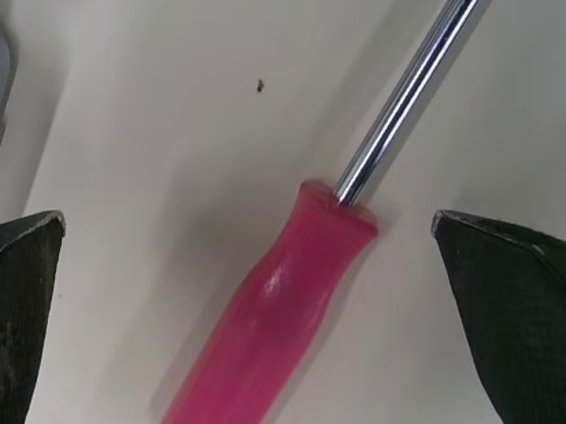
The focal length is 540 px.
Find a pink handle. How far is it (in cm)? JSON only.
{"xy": [270, 324], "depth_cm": 11.1}
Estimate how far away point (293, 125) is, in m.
0.12
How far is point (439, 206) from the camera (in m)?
0.11
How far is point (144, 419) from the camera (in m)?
0.14
